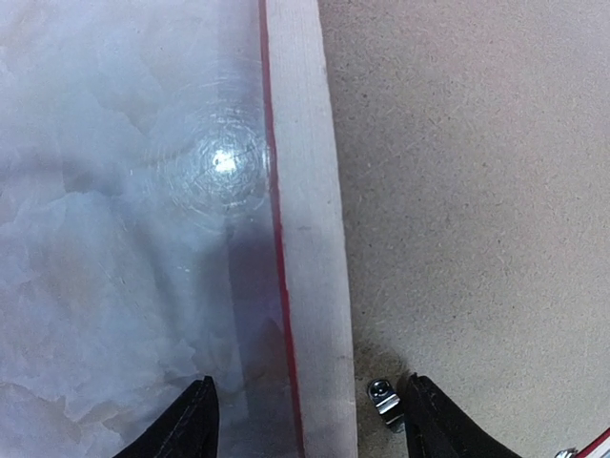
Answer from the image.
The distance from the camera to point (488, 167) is 4.1 in.
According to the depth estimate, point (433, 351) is 3.9 in from the camera.
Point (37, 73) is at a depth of 3.3 in.
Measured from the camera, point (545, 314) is 4.3 in away.
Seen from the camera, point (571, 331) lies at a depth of 4.5 in.
